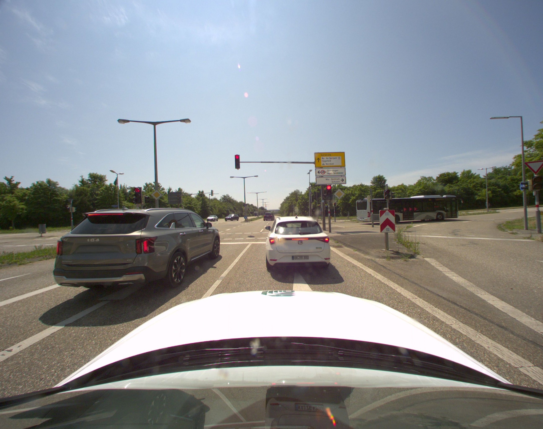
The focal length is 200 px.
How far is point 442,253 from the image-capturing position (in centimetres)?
685

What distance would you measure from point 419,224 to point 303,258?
67.7ft

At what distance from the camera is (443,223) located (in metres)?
19.7

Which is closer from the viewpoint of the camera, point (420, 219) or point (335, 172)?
point (335, 172)

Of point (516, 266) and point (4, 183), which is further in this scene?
point (4, 183)

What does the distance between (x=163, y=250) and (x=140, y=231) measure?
516mm

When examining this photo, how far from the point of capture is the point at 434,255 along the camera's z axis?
646cm

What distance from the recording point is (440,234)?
40.1ft

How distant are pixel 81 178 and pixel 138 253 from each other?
6658 cm

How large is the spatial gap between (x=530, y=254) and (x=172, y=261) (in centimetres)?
1044

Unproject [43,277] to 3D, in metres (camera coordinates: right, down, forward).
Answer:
(-6.07, 1.66, 5.31)

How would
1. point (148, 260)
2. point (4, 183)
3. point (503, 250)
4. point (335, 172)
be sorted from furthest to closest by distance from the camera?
point (4, 183) > point (335, 172) > point (503, 250) > point (148, 260)

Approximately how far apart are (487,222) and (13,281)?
99.5 ft

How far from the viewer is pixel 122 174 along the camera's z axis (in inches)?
1101

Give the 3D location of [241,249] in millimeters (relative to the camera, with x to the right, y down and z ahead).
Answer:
(-1489, 1560, 8973)

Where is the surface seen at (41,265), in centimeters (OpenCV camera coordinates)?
(-762, 169, 663)

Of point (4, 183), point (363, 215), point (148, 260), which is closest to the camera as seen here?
point (148, 260)

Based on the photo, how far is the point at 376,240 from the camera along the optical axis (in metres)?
9.58

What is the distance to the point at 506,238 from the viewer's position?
9894mm

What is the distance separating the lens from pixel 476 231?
1307cm

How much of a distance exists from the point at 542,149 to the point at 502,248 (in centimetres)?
1870

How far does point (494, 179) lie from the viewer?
6664 cm

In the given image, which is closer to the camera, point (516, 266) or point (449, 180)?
point (516, 266)
